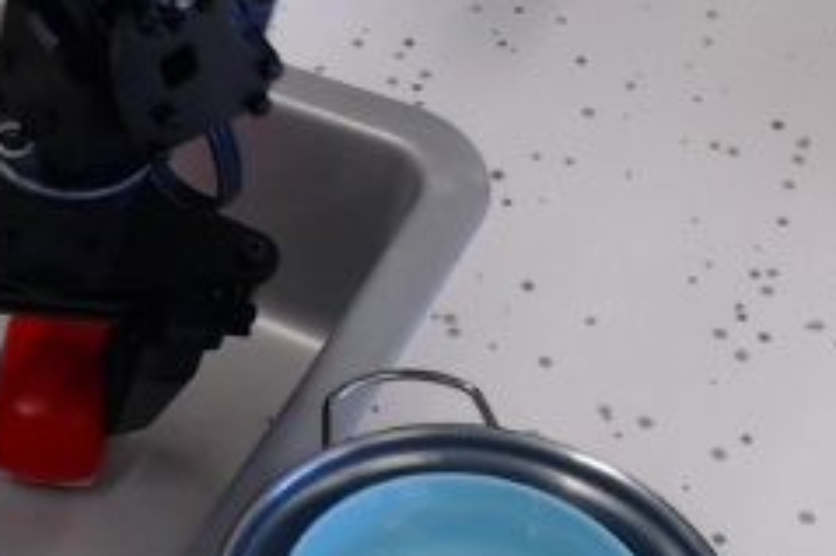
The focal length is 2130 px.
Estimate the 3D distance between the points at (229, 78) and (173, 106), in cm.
1.4
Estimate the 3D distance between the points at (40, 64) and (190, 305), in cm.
9.3
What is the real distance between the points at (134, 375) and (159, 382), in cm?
1.7
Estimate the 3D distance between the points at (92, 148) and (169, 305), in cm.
7.9
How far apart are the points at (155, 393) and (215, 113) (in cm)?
10.5
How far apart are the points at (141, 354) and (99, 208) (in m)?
0.08
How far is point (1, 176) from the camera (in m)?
0.42
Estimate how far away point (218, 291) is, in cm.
47.4
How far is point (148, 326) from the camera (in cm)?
47.8
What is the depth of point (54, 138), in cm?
41.1
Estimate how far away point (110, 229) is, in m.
0.44
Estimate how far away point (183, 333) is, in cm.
47.3
